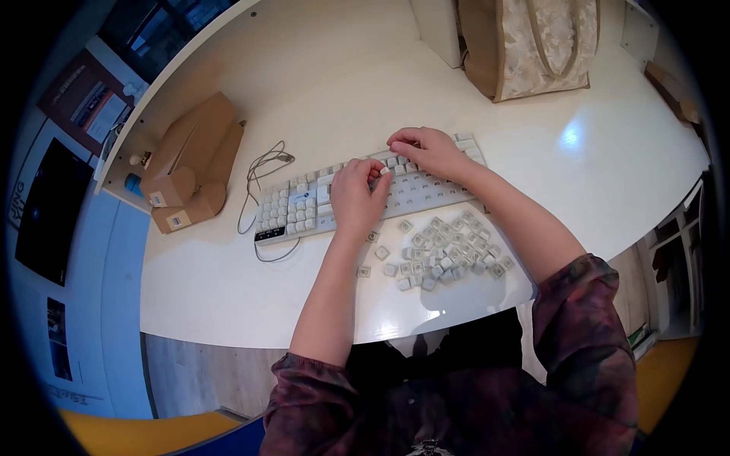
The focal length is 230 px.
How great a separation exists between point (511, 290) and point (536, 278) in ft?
0.14

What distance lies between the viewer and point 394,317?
0.30m

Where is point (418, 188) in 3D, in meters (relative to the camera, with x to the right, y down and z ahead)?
(0.089, -0.052, 0.344)

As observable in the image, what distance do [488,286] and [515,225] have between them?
0.302ft

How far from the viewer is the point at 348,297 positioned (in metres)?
0.31

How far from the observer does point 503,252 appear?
0.28 m

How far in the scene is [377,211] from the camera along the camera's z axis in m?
0.33

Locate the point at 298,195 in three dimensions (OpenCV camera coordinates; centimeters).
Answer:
(-11.3, -5.1, 41.4)

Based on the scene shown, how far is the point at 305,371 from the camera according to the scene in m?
0.24

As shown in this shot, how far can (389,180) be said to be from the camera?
35.3 cm

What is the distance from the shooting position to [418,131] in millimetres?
315

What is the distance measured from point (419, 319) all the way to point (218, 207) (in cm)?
50.6

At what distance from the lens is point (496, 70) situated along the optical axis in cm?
29.0

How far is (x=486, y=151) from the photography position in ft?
1.29

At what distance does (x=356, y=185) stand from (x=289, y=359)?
0.847 ft

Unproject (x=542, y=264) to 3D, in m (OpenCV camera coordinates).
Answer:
(0.217, 0.049, 0.212)

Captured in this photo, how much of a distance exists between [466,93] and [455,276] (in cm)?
37.3

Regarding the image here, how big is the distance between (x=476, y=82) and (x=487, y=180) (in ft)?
0.92
